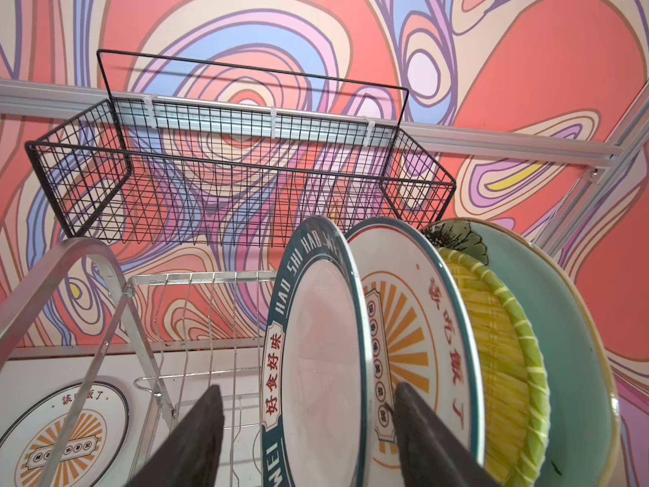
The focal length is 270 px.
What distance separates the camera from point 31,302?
0.143 metres

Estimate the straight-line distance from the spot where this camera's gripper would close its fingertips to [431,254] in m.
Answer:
0.096

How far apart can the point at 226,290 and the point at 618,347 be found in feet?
2.347

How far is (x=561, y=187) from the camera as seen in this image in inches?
21.85

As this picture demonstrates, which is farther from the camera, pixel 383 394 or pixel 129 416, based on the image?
pixel 129 416

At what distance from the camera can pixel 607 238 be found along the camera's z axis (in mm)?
531

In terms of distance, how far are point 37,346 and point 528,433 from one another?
2.646 ft

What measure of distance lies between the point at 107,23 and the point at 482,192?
61.8 centimetres

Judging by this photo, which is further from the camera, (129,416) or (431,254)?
(129,416)

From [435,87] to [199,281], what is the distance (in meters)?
0.414

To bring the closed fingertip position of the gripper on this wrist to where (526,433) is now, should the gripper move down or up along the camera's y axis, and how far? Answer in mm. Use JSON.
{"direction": "down", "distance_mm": 43}

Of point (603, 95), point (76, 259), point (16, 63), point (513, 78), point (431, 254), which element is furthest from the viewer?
point (603, 95)

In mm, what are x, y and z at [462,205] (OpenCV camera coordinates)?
(263, -67, 545)

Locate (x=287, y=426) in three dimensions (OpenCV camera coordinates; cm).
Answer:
(-2.9, 13.1, 20.8)

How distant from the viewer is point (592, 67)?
1.438ft

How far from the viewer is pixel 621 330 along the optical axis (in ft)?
1.675

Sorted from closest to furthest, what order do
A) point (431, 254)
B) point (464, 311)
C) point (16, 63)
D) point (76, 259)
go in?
point (464, 311), point (431, 254), point (76, 259), point (16, 63)

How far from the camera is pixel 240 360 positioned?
57.1 centimetres

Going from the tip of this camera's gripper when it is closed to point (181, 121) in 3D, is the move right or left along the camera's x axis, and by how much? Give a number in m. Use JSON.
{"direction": "left", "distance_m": 0.172}

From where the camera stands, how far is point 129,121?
1.040ft

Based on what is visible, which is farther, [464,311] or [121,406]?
[121,406]

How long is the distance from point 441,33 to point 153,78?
0.387 meters

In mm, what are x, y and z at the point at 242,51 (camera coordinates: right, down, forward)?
(-107, -232, 345)

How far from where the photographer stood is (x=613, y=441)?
0.131 m

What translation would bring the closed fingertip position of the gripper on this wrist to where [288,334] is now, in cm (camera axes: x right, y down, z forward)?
(-2.5, 2.7, 15.1)

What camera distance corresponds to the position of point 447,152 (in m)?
0.476

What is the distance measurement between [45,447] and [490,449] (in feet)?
2.018
